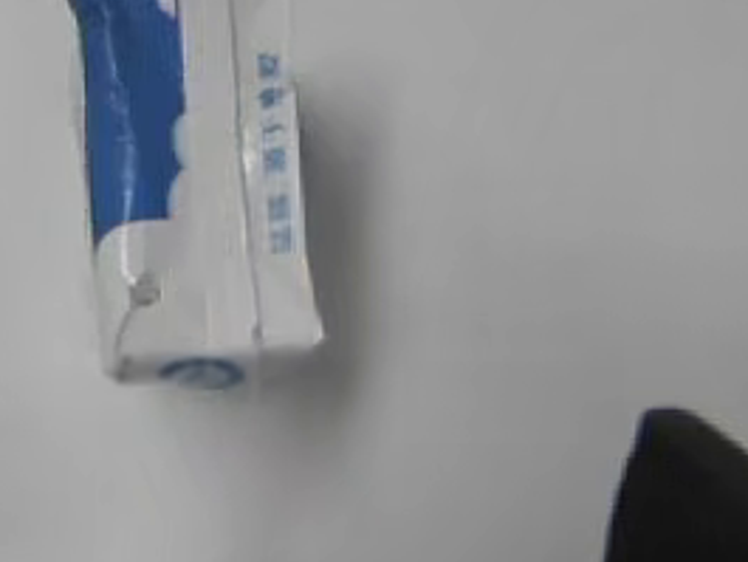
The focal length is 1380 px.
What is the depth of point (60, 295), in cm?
31.0
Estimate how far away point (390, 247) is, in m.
0.313
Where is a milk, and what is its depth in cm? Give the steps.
Position in the image: (190, 176)
Endpoints: (84, 186), (301, 163)
Size in the image = sqrt((301 - 84)^2 + (186 - 163)^2) = 218 px
Real size: about 3.4 cm
Depth = focal length * real size / size in the image = 1380 * 3.4 / 218 = 21.5 cm
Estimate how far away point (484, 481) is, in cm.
31.0
